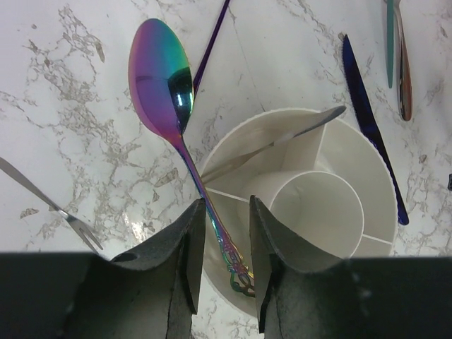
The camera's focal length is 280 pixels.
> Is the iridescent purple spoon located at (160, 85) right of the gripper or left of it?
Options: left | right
left
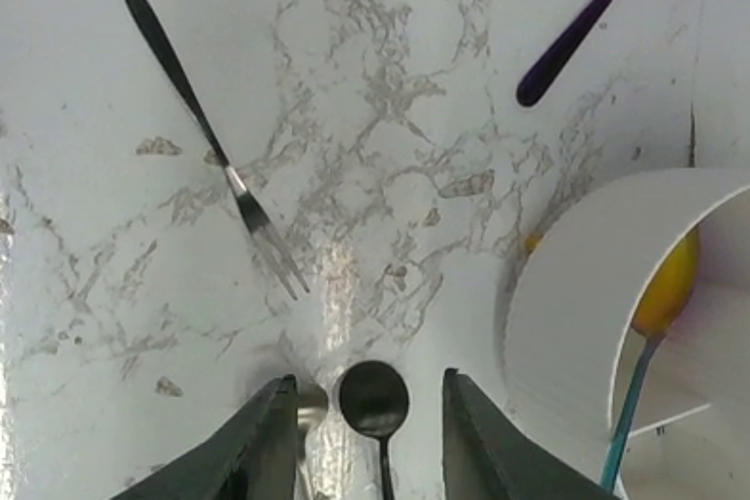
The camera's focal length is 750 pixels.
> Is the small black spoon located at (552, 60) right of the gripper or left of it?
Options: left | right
right
